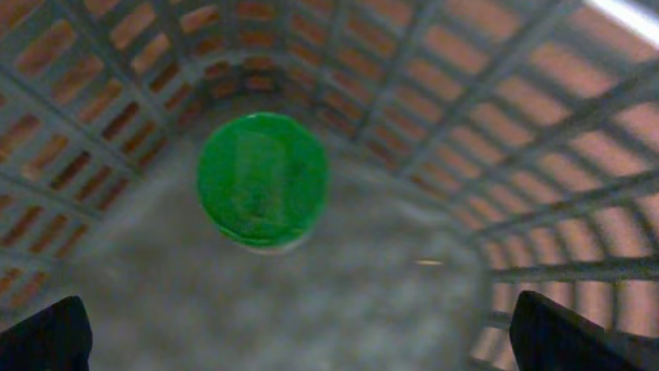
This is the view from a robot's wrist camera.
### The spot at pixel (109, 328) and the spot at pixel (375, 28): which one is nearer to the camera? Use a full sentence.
From the camera's viewpoint, the closer of the spot at pixel (109, 328) and the spot at pixel (375, 28) is the spot at pixel (375, 28).

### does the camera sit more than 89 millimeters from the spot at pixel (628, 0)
Yep.

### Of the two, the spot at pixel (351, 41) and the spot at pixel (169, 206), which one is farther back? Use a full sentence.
Of the spot at pixel (351, 41) and the spot at pixel (169, 206), the camera is farther from the spot at pixel (169, 206).

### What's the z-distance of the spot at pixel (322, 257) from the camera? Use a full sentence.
The distance from the camera to the spot at pixel (322, 257) comes out to 284 millimeters.

